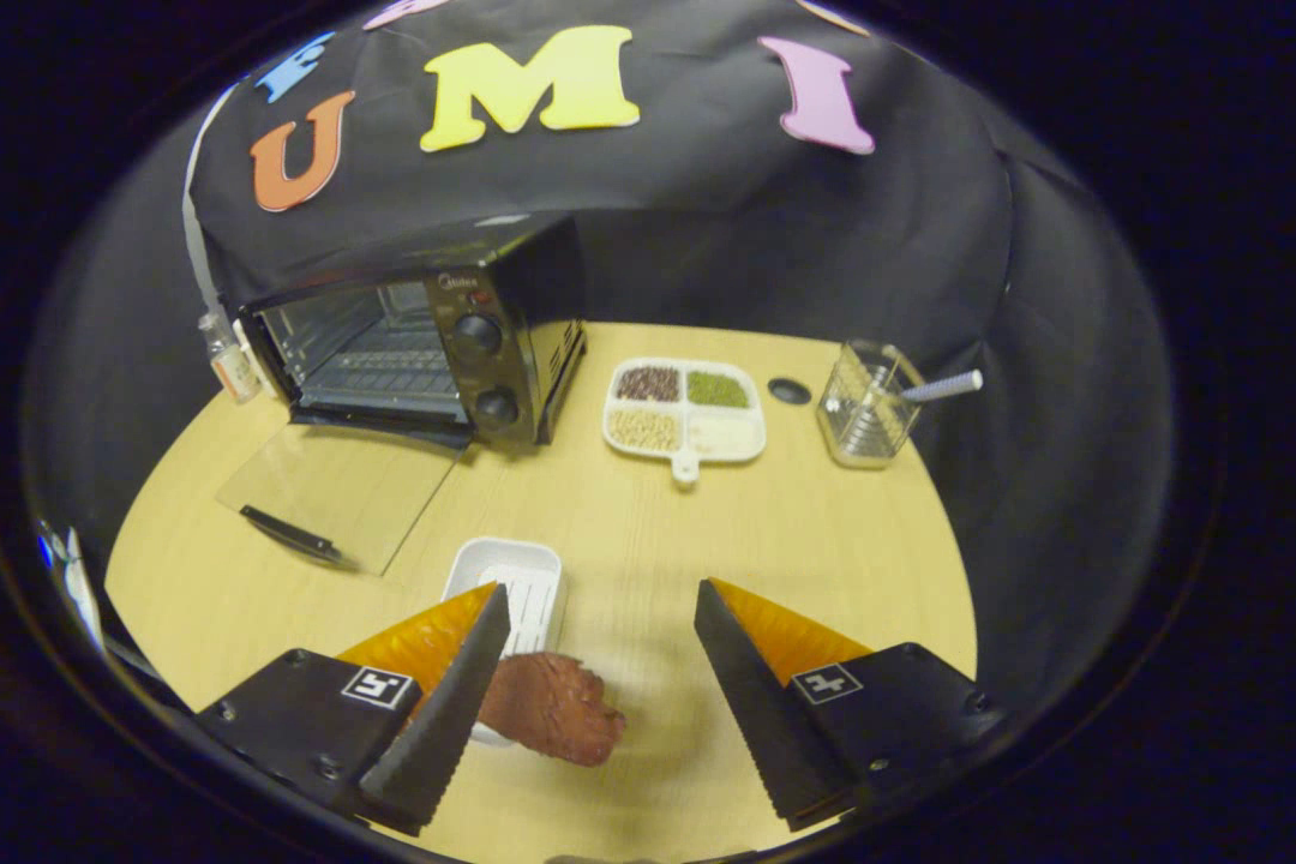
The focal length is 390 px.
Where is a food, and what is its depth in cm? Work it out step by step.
Pixel: (645, 430)
Endpoints: (609, 426), (678, 433)
Span in the image = √((678 - 609)² + (433 - 426)²) = 69 px
Physical span ≈ 6.6 cm
Distance = focal length · physical span / span in the image = 390 · 6.6 / 69 = 37.3 cm
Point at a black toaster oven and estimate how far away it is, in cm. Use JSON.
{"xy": [415, 340], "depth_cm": 46.2}
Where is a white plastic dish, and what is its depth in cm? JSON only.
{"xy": [719, 430], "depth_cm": 36.0}
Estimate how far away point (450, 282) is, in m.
0.228
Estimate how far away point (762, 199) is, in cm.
44.4
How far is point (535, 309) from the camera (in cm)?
30.1
